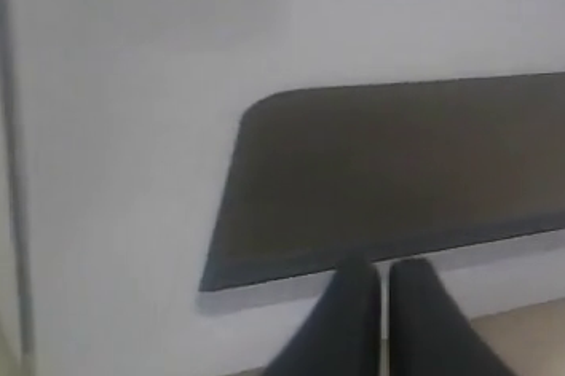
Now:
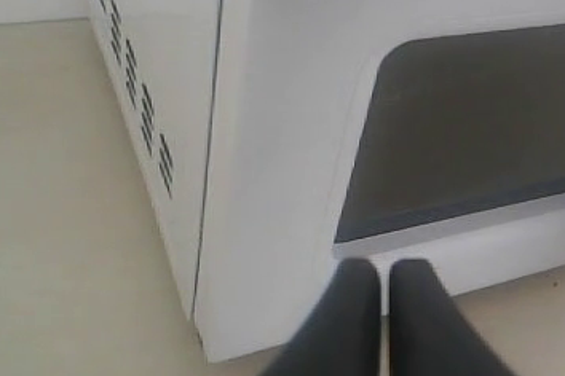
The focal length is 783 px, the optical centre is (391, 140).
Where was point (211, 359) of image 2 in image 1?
out of view
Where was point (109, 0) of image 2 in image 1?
out of view
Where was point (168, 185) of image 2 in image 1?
out of view
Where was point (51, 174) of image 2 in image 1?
out of view
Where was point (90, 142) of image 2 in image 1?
out of view
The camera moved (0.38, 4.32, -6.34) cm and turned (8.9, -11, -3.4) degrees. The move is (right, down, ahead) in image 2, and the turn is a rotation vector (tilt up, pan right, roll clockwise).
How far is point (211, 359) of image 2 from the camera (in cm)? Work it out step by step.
Match in image 1: out of view, so can't triangulate
Depth ≈ 38.0 cm
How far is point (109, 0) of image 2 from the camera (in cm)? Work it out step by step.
Match in image 1: out of view, so can't triangulate
Depth ≈ 47.6 cm
